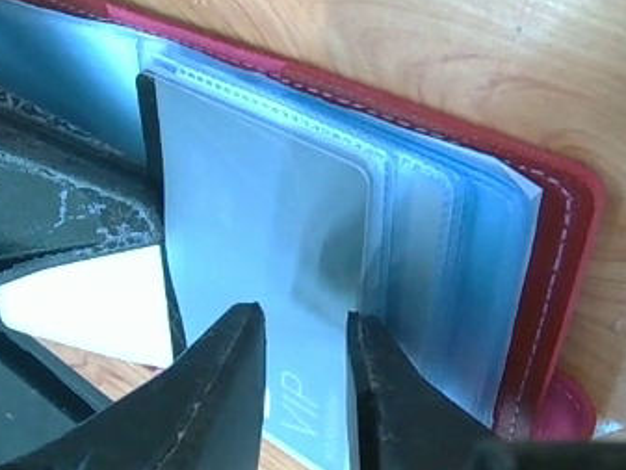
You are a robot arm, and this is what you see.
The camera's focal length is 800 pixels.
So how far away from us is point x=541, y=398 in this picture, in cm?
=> Maybe 13.4 cm.
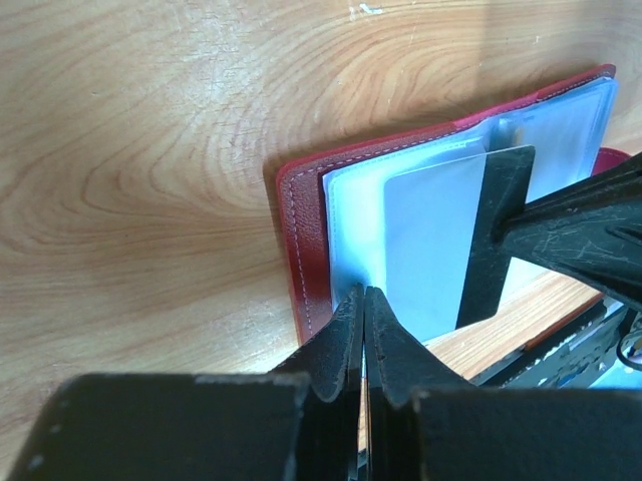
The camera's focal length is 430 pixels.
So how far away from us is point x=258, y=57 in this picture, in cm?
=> Maybe 10.2 cm.
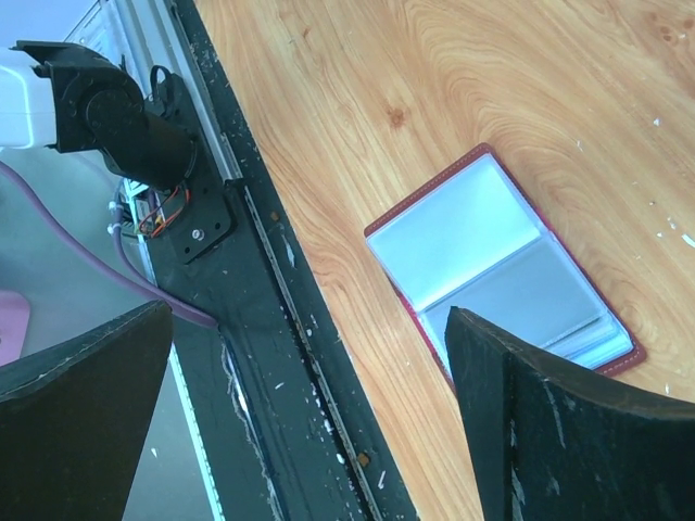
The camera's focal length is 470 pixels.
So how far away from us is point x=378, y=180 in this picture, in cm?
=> Maybe 34.8 cm.
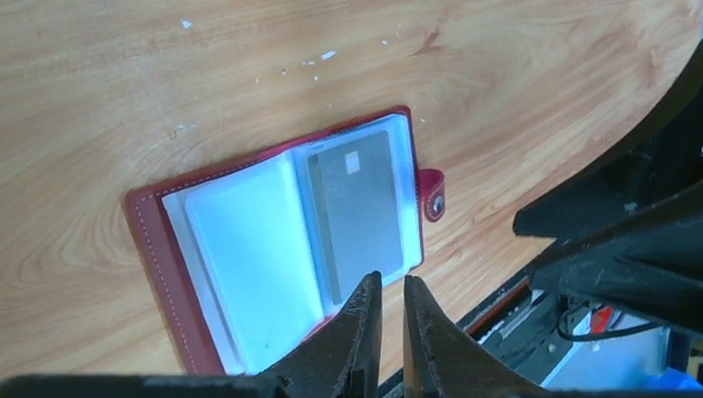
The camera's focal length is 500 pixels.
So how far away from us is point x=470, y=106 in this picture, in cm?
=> Maybe 33.0 cm.
